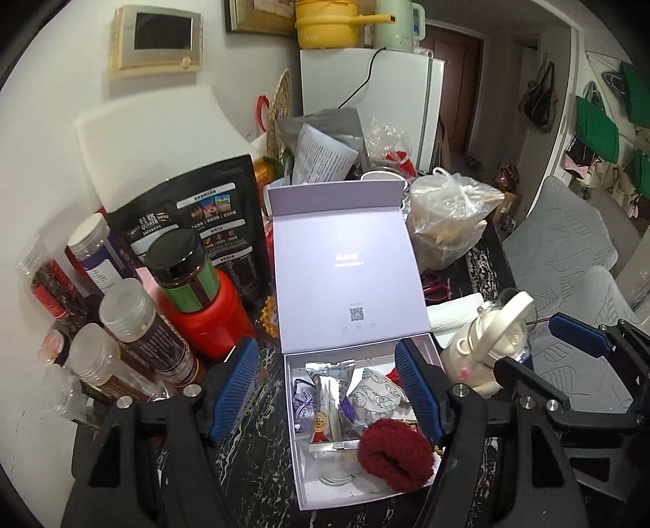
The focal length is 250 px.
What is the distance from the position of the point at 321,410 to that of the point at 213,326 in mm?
167

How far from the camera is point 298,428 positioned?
0.287 m

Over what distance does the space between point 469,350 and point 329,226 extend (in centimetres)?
28.0

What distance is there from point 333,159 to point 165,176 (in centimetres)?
31.6

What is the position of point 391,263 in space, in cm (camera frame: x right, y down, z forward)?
(10.6, -1.7, 38.1)

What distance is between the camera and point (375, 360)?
380mm

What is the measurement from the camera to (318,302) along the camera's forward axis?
1.178 ft

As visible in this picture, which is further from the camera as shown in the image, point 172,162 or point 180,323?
point 172,162

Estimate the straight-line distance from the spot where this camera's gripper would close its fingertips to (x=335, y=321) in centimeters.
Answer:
22.3

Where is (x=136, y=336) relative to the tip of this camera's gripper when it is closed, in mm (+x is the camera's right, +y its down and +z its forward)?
(-181, 25, 56)

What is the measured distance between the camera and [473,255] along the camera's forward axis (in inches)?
21.43

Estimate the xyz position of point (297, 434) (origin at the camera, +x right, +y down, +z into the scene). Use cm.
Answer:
(-3.4, 20.9, 27.8)

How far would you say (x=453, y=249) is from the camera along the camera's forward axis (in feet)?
1.434

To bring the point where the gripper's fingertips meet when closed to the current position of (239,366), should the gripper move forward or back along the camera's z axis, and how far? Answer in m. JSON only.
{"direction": "back", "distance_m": 0.034}

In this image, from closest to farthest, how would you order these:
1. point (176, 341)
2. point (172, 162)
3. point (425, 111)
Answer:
point (176, 341) < point (172, 162) < point (425, 111)

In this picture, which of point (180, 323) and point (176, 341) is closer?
point (176, 341)

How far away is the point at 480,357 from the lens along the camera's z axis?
0.242m

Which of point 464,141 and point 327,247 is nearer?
point 327,247

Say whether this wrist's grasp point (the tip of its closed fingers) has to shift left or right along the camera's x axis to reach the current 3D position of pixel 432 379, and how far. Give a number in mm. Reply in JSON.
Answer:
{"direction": "right", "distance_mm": 43}

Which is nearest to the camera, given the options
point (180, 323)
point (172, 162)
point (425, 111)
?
point (180, 323)

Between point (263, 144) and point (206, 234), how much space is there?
0.338 metres

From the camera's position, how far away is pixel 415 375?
0.303ft

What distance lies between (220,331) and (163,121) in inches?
15.23

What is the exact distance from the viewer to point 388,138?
56.8 cm

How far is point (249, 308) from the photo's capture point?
42.9cm

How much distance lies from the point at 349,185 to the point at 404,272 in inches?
6.39

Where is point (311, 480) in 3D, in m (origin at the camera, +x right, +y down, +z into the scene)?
(-0.017, 0.282, 0.256)
